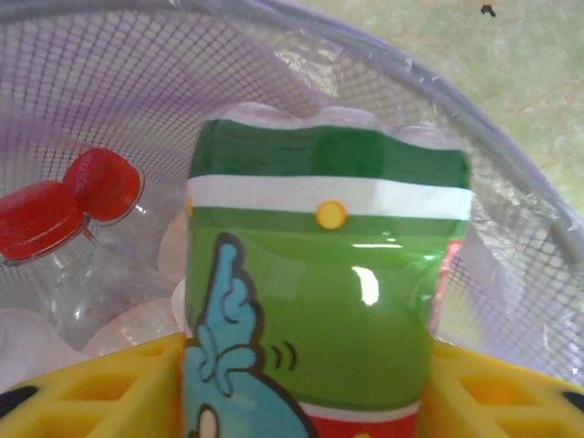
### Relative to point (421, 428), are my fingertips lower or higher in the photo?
higher

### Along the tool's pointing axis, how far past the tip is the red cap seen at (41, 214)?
~4.0 cm

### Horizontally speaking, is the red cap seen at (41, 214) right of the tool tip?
no

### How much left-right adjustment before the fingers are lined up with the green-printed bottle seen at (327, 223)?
right 0.5 cm

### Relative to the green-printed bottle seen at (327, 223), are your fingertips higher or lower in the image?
lower

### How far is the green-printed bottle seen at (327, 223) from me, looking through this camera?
~5.8 cm

